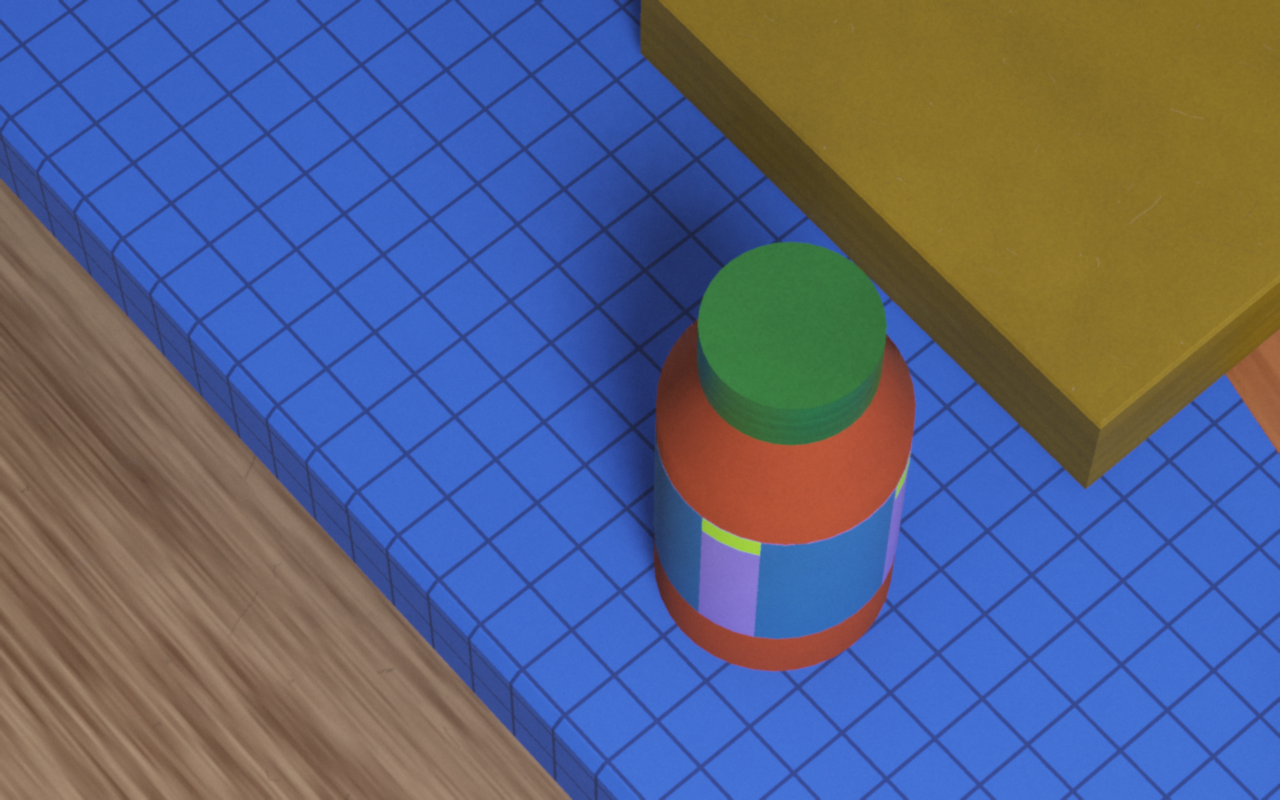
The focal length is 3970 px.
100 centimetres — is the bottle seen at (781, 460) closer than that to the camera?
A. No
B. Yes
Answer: B
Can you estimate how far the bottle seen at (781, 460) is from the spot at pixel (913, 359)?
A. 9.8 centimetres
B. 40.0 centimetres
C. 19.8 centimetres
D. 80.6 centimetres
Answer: A
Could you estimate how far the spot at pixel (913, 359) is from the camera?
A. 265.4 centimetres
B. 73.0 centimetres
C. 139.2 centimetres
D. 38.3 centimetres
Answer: B
